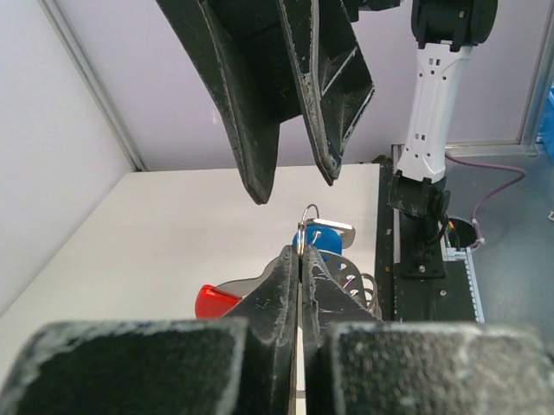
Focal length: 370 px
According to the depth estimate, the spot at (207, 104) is 94.7 centimeters from the camera.
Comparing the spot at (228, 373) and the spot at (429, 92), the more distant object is the spot at (429, 92).
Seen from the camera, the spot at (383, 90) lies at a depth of 81.5 centimeters.
